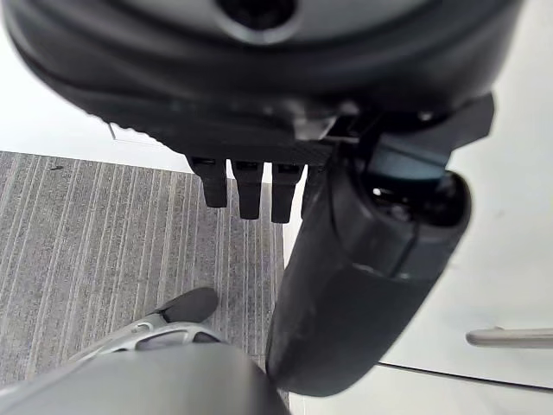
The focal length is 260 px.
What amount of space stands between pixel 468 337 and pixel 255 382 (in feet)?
0.433

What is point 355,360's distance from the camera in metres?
0.076

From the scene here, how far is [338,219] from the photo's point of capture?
57 mm

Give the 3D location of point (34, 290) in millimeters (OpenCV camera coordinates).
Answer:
(-502, 144, 518)

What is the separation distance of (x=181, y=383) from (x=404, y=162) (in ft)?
0.377

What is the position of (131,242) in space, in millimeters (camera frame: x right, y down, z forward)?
(-350, 56, 590)

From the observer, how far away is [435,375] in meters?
0.197

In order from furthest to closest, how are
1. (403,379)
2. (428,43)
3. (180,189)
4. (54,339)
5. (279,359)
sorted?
(180,189) > (54,339) > (403,379) > (279,359) > (428,43)

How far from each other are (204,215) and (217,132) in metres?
0.620

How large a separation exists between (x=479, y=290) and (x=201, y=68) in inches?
7.56

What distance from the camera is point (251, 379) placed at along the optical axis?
118 mm

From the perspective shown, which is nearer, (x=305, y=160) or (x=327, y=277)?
(x=327, y=277)

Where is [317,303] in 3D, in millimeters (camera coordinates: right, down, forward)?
(7, 22, 67)

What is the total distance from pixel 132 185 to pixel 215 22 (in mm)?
694

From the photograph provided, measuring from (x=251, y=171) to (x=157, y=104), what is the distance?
63 mm

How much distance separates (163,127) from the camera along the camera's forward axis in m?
0.061

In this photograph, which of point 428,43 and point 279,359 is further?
point 279,359

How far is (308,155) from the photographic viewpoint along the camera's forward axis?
0.079 meters

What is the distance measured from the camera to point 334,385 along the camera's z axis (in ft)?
0.282

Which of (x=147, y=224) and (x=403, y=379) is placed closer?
(x=403, y=379)

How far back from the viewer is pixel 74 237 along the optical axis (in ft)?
1.854

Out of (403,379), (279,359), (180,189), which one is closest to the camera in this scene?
(279,359)

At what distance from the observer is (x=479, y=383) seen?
0.159 m
